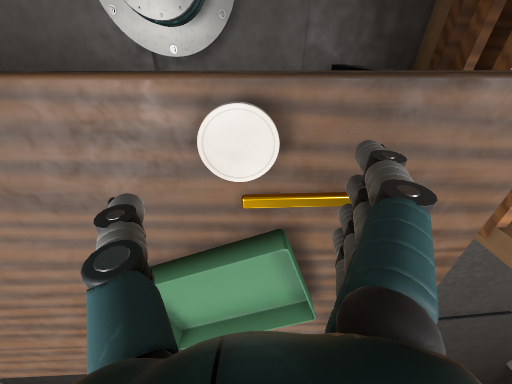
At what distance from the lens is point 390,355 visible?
3.2 centimetres

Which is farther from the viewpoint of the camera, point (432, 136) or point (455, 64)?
point (455, 64)

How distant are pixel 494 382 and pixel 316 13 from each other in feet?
18.502

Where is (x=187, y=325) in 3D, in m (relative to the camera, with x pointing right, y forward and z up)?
(-0.172, 0.538, -0.336)

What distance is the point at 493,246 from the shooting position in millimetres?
609

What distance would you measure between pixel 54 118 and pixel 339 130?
360mm

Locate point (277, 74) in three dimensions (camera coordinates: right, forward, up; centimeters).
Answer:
(2.5, 25.0, 13.7)

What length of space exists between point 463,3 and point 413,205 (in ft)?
3.469

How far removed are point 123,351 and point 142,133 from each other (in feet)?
0.887

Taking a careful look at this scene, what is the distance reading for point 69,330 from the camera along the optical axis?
0.535m

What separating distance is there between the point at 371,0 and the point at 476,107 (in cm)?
79.0

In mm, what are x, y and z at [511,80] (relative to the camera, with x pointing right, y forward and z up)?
(312, 261, 136)

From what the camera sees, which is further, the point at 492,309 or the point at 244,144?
the point at 492,309

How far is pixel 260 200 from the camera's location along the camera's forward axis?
0.325m

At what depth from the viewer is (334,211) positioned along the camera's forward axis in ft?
1.188

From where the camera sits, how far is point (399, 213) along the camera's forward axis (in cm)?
6.4

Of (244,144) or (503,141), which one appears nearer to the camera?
(244,144)

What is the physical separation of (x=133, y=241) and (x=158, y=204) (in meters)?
0.260

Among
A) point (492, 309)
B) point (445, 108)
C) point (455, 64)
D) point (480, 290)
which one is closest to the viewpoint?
point (445, 108)

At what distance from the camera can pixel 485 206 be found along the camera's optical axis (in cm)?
37.0

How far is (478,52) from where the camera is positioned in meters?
0.653

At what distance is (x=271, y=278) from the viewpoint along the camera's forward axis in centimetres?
44.8

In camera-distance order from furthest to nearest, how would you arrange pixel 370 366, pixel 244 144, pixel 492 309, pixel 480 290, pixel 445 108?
pixel 492 309 > pixel 480 290 > pixel 445 108 > pixel 244 144 > pixel 370 366
